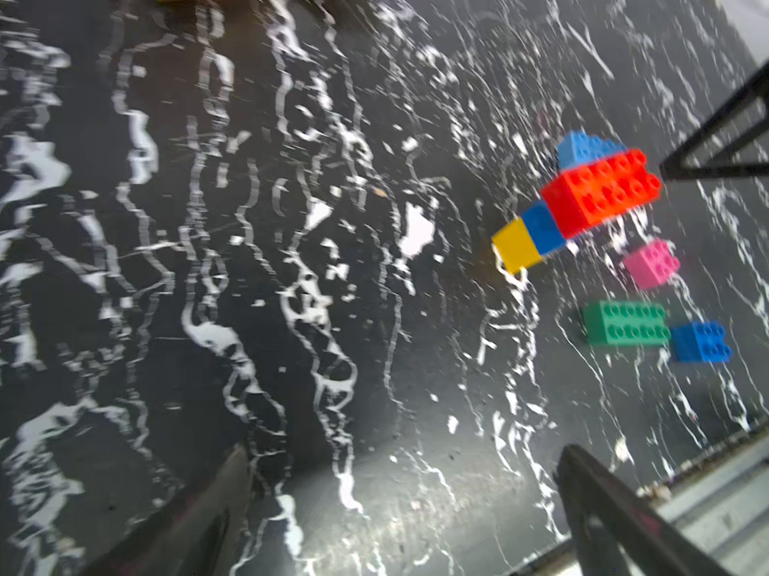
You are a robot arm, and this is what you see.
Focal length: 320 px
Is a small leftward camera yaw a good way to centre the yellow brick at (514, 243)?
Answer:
no
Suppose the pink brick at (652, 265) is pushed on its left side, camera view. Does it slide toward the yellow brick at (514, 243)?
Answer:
no
